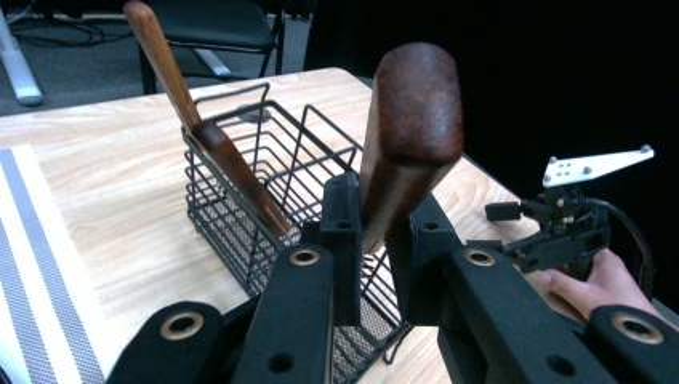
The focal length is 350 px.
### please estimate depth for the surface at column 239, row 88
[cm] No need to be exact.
around 53 cm

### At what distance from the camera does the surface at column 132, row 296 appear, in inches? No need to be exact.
around 11 in

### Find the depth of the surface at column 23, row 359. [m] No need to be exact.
around 0.23 m

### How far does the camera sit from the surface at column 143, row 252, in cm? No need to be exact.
around 30 cm

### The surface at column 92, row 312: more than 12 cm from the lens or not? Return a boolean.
true

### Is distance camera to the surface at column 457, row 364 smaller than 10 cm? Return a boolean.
true

